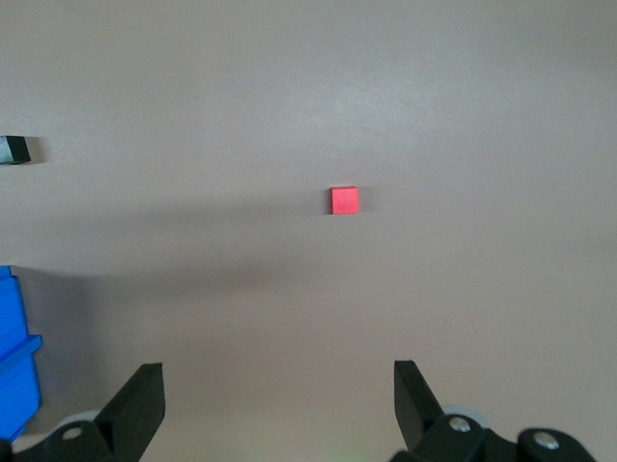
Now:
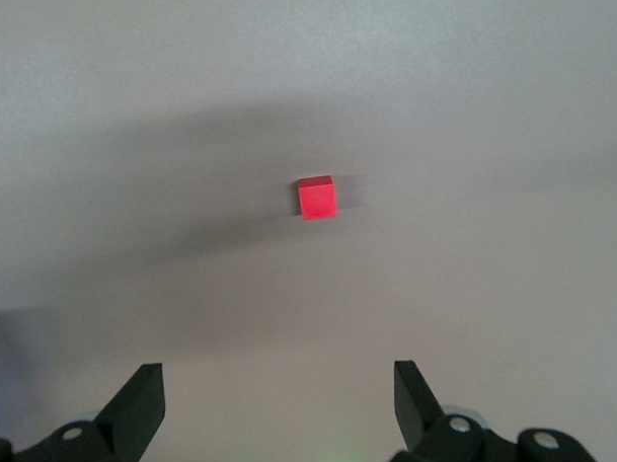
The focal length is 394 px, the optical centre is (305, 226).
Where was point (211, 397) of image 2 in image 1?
[239, 368]
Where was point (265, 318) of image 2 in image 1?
[293, 298]
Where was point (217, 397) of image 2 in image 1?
[244, 369]
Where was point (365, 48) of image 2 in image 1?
[384, 98]
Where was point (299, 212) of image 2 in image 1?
[328, 212]
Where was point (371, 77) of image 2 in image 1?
[387, 118]
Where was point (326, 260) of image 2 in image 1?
[345, 252]
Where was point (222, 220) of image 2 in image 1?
[270, 213]
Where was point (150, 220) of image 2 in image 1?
[216, 209]
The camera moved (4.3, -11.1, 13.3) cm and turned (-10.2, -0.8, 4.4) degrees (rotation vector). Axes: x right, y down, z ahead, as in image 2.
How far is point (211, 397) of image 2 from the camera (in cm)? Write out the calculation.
In image 1: (239, 368)
Lens distortion: small
With the camera's turn undone = (239, 368) rotated by (10.2, 0.8, -4.4) degrees = (256, 297)
Parallax in y = 297 - 397 = -100 px
Pixels from centre = 297 - 226 = 71 px
Depth = (focal length * move down - pixels from centre * move ahead) / parallax = (394 * (-11.1) - 71 * 13.3) / (-100) = (-4373.4 - 944.3) / (-100) = -5317.7 / (-100) = 53.2 cm
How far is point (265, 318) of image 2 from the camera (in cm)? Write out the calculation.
In image 1: (293, 298)
Lens distortion: small
With the camera's turn undone = (293, 298) rotated by (10.2, 0.8, -4.4) degrees = (301, 228)
Parallax in y = 228 - 318 = -90 px
Pixels from centre = 228 - 226 = 2 px
Depth = (focal length * move down - pixels from centre * move ahead) / parallax = (394 * (-11.1) - 2 * 13.3) / (-90) = (-4373.4 - 26.6) / (-90) = -4400 / (-90) = 48.9 cm
